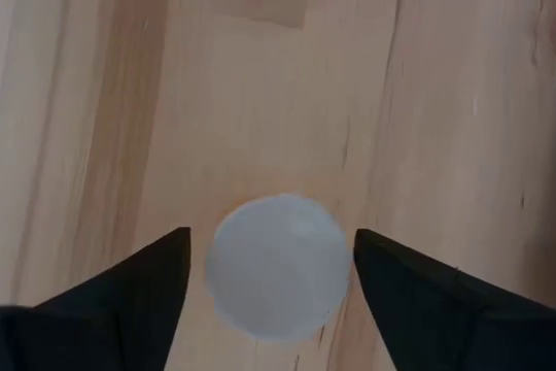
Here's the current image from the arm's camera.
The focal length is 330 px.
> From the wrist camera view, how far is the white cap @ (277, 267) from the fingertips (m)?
0.012
